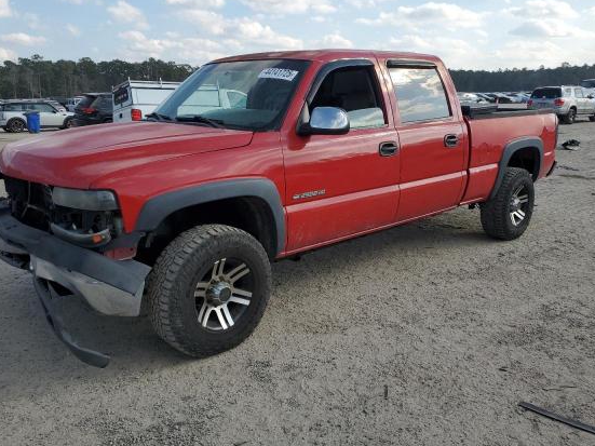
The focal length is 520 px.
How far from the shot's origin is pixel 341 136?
372 centimetres

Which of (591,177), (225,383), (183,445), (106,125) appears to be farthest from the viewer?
(591,177)

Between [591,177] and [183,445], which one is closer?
[183,445]

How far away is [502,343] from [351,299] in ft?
3.78

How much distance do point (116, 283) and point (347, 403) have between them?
4.48 feet

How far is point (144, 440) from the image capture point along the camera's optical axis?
2.47 m

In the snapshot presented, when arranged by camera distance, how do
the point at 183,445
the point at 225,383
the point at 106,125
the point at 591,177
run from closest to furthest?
the point at 183,445 → the point at 225,383 → the point at 106,125 → the point at 591,177

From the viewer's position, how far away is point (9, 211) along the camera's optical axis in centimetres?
357

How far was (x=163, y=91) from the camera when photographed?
1403 centimetres

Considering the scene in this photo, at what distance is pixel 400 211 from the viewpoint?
4.29 m

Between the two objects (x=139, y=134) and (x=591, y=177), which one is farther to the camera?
(x=591, y=177)

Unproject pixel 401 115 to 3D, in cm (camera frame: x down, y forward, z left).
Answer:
(-88, 420, -84)

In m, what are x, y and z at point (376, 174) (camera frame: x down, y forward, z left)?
(-0.37, 3.97, -0.60)

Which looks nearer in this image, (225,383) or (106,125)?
(225,383)

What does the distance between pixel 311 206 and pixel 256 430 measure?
1.56m

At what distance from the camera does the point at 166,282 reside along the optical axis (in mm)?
2876

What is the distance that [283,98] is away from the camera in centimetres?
355

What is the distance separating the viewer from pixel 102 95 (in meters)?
18.5

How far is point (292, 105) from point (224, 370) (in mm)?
1772

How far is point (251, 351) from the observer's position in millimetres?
3295

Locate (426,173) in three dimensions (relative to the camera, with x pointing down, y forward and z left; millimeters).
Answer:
(-422, 4402, -1090)

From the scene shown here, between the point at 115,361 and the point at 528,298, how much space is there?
3.06m

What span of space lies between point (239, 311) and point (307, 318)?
0.65 metres
